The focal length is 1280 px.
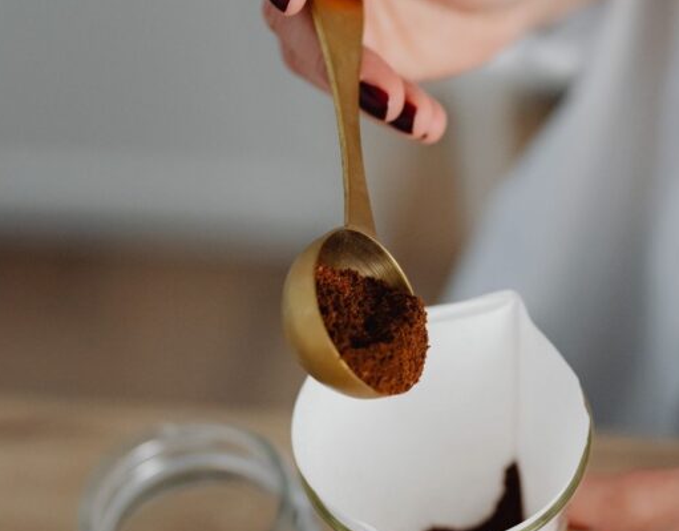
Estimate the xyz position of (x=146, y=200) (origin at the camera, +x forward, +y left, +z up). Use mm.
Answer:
(1728, 252, 85)

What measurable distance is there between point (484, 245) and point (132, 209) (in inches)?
36.6

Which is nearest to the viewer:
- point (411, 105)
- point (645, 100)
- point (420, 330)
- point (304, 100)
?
point (420, 330)

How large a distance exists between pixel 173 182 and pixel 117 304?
190mm

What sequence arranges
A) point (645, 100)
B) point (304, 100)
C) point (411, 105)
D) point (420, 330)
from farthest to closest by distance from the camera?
point (304, 100) → point (645, 100) → point (411, 105) → point (420, 330)

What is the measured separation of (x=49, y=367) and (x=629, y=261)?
999 mm

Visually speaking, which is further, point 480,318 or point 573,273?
point 573,273

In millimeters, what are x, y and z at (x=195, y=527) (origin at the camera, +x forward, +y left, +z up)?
(577, 64, -117)

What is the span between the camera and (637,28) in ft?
2.55

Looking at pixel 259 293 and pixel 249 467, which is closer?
pixel 249 467

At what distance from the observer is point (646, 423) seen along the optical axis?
0.92 metres

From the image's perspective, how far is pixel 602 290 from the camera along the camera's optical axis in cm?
90

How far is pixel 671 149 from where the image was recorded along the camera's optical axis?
0.79 metres

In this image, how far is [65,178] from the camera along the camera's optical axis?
1734 mm

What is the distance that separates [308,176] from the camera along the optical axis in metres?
1.66

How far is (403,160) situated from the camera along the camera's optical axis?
1774mm

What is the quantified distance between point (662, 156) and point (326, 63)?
0.40 metres

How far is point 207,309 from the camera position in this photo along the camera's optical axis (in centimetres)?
174

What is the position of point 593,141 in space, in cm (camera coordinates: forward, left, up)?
(82, -16, 8)

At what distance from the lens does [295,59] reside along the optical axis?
541 millimetres

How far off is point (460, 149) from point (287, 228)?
25cm

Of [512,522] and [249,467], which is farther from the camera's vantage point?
[249,467]

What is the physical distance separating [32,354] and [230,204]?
12.8 inches
